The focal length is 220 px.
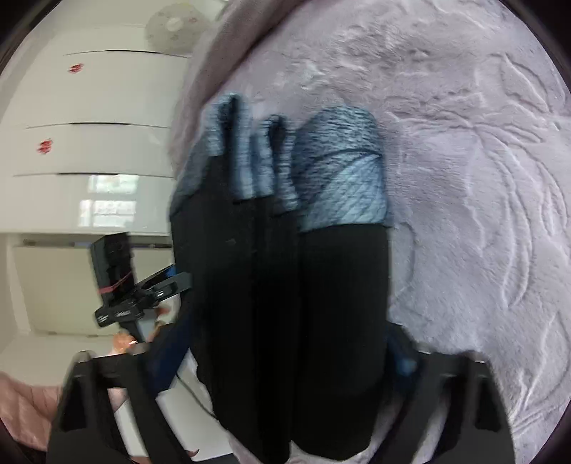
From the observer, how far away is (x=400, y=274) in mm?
88

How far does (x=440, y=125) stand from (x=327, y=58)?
0.103 metres

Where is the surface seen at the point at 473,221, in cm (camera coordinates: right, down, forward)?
(7.2, -0.6, 6.0)

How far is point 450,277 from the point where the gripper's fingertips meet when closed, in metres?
0.092

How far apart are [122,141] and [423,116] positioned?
1.617m

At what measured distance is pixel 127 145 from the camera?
1.087 meters

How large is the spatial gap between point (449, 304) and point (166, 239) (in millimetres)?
1552

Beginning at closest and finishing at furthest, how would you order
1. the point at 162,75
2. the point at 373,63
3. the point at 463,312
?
the point at 463,312 < the point at 373,63 < the point at 162,75

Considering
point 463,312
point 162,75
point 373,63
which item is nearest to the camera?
point 463,312

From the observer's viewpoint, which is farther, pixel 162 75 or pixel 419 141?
pixel 162 75

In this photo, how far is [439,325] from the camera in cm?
7.0

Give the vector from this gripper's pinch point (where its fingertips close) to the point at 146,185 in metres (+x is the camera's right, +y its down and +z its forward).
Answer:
(-0.906, -0.389, 1.082)

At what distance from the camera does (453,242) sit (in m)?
0.068

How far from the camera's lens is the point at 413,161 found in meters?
0.081

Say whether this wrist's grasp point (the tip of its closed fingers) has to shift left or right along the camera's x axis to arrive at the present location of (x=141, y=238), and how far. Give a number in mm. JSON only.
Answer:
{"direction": "left", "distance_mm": 944}

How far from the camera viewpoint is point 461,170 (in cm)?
6.3

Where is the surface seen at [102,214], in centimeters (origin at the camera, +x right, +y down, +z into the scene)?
(-115.5, -15.3, 103.9)

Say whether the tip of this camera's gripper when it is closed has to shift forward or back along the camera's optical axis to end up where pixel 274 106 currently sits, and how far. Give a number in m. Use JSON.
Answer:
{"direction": "forward", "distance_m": 0.045}

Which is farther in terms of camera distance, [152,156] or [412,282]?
[152,156]

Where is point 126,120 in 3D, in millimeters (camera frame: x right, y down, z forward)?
(-1080, -811, 1046)

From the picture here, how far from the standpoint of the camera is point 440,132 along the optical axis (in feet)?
0.223

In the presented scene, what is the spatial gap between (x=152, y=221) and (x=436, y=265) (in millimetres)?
1520

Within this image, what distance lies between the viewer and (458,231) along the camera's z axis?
6.6cm

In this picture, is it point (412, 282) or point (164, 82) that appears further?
point (164, 82)

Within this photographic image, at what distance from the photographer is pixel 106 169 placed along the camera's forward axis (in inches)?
39.79

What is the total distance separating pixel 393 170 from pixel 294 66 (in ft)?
0.454
